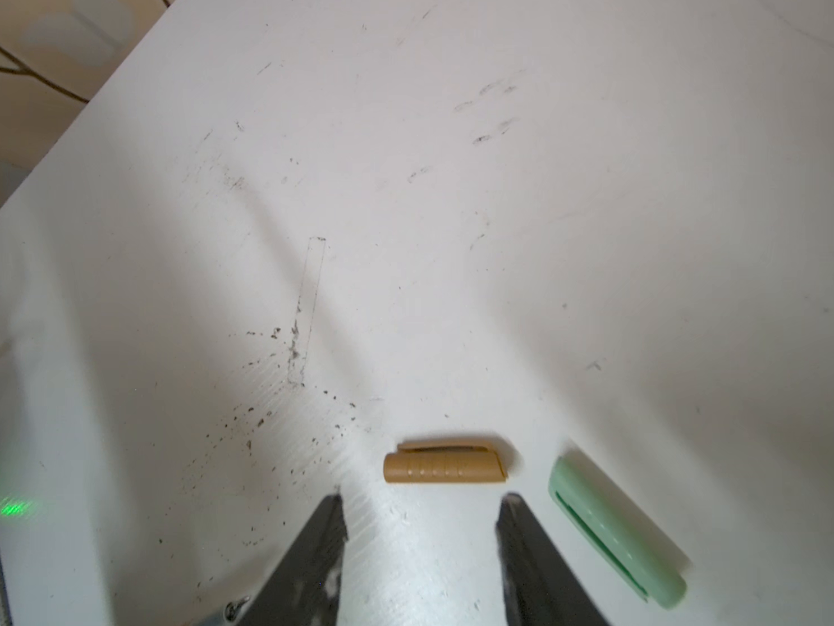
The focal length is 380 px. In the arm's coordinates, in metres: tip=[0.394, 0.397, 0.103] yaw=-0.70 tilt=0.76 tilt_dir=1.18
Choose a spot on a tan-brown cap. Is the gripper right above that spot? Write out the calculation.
Tan-brown cap: pixel (441, 467)
Spot straight below the gripper: (468, 466)
Error right in the picture: about -0.012 m
Error up in the picture: about -0.001 m
Picture right, in the arm's axes = (cos(yaw), sin(yaw)) = (cos(-0.70), sin(-0.70)) = (0.765, -0.644)
Picture up, in the arm's axes = (-sin(yaw), cos(yaw)) = (0.644, 0.765)
Move = error right * picture right + error up * picture up = -0.012 * (0.765, -0.644) + (-0.001) * (0.644, 0.765) = (-0.010, 0.007) m
New position = tip + move = (0.394, 0.397) + (-0.010, 0.007) = (0.384, 0.404) m
Length of the move = sqrt((-0.010)^2 + 0.007^2) = 0.012 m
Lined up (within 0.02 m)? 0.012 < 0.02, so yes
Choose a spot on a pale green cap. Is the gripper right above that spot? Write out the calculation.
Pale green cap: pixel (614, 538)
Spot straight below the gripper: (468, 466)
Error right in the picture: about 0.057 m
Error up in the picture: about -0.023 m
Picture right, in the arm's axes = (cos(yaw), sin(yaw)) = (cos(-0.70), sin(-0.70)) = (0.765, -0.644)
Picture up, in the arm's axes = (-sin(yaw), cos(yaw)) = (0.644, 0.765)
Move = error right * picture right + error up * picture up = 0.057 * (0.765, -0.644) + (-0.023) * (0.644, 0.765) = (0.029, -0.054) m
New position = tip + move = (0.394, 0.397) + (0.029, -0.054) = (0.423, 0.343) m
Length of the move = sqrt(0.029^2 + (-0.054)^2) = 0.061 m
Lined up (within 0.02 m)? 0.061 >= 0.02, so no
